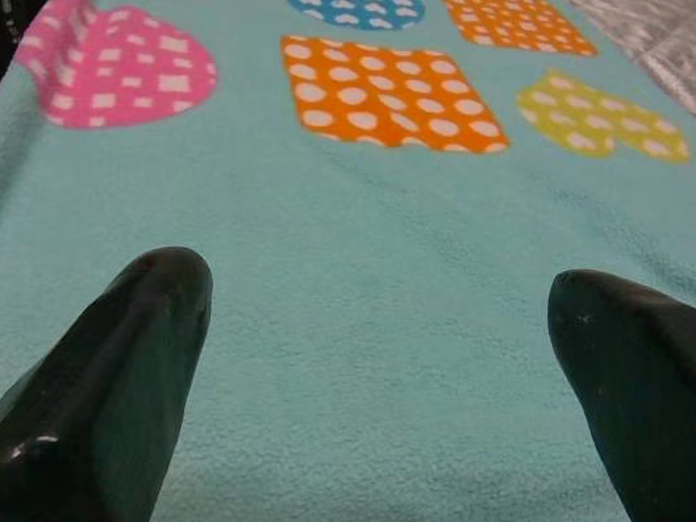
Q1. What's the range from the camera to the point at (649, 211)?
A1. Approx. 32.0 cm

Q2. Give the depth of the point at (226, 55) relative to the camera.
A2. Approx. 35.4 cm

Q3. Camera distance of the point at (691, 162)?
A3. Approx. 37.5 cm

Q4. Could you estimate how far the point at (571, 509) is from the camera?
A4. Approx. 18.5 cm

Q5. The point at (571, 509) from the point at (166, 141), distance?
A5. Approx. 24.5 cm

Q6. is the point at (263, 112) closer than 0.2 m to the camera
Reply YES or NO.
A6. NO

